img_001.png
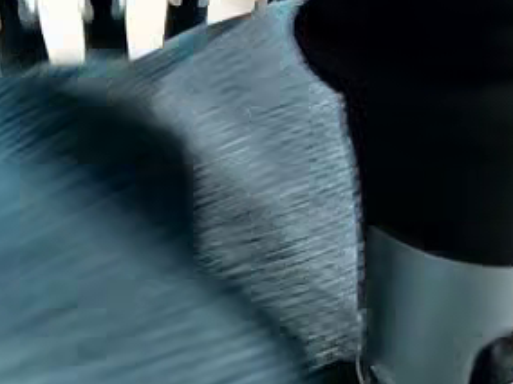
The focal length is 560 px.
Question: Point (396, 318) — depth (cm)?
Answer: Approximately 9.2 centimeters.

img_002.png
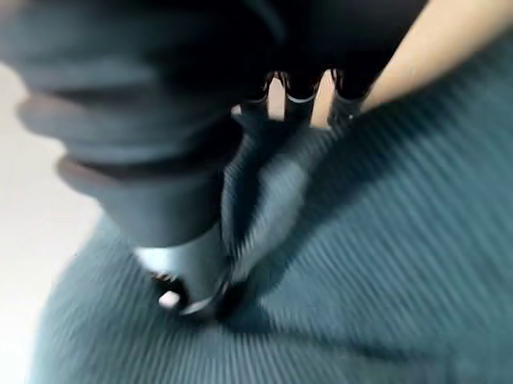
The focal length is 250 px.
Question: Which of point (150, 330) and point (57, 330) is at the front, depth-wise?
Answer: Point (150, 330).

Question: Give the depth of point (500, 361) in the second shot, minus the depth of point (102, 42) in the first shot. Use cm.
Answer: -9.3 centimeters.

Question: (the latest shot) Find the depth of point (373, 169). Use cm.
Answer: Approximately 6.2 centimeters.

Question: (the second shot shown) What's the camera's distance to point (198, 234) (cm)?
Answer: Approximately 7.2 centimeters.

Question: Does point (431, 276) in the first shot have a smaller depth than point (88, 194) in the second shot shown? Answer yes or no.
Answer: No.

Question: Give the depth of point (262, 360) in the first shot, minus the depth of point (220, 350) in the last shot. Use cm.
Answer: 4.9 centimeters.

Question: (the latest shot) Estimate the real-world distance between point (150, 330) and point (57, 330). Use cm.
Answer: Approximately 4.9 centimeters.

